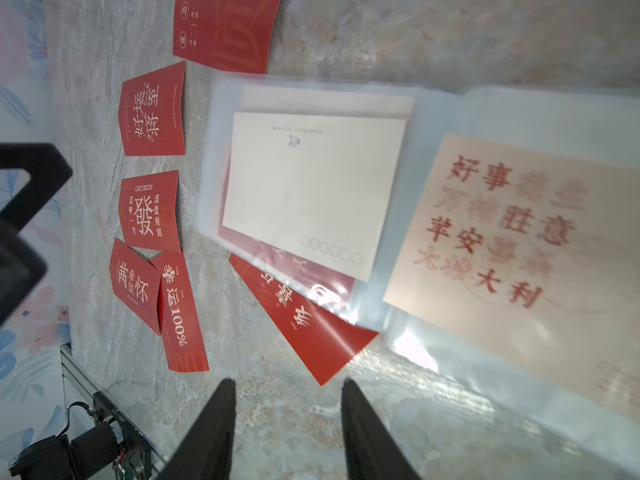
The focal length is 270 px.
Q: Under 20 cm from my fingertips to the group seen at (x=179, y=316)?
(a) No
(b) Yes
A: a
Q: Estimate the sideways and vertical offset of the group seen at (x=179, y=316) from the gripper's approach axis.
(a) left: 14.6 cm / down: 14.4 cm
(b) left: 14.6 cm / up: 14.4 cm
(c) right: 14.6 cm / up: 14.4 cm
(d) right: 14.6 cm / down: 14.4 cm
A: a
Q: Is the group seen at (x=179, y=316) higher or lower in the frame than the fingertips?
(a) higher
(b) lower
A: a
